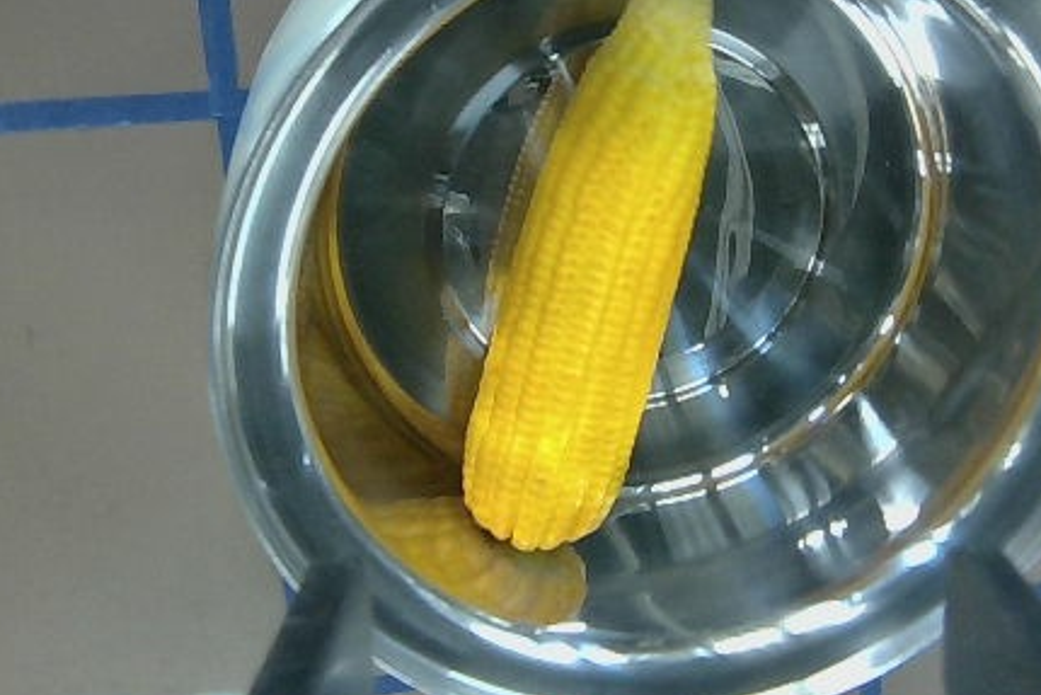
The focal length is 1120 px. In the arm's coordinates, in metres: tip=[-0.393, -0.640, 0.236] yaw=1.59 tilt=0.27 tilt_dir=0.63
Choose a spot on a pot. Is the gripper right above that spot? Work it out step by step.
Pot: pixel (899, 376)
Where the gripper would land: (505, 187)
Gap right in the picture ≈ 0.116 m
Gap up in the picture ≈ -0.057 m
Picture right, in the arm's axes = (cos(yaw), sin(yaw)) = (cos(1.59), sin(1.59)) = (-0.019, 1.000)
Picture up, in the arm's axes = (-sin(yaw), cos(yaw)) = (-1.000, -0.019)
Move = gap right * picture right + gap up * picture up = 0.116 * (-0.019, 1.000) + (-0.057) * (-1.000, -0.019) = (0.055, 0.117) m
New position = tip + move = (-0.393, -0.640) + (0.055, 0.117) = (-0.338, -0.523) m
Distance to move = sqrt(0.055^2 + 0.117^2) = 0.129 m
Lined up (within 0.02 m)? 0.129 >= 0.02, so no
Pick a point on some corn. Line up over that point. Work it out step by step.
Corn: pixel (587, 296)
Where the gripper would land: (505, 187)
Gap right in the picture ≈ 0.017 m
Gap up in the picture ≈ -0.017 m
Picture right, in the arm's axes = (cos(yaw), sin(yaw)) = (cos(1.59), sin(1.59)) = (-0.019, 1.000)
Picture up, in the arm's axes = (-sin(yaw), cos(yaw)) = (-1.000, -0.019)
Move = gap right * picture right + gap up * picture up = 0.017 * (-0.019, 1.000) + (-0.017) * (-1.000, -0.019) = (0.017, 0.017) m
New position = tip + move = (-0.393, -0.640) + (0.017, 0.017) = (-0.376, -0.623) m
Distance to move = sqrt(0.017^2 + 0.017^2) = 0.024 m
Lined up before the move (within 0.02 m)? 0.024 >= 0.02, so no
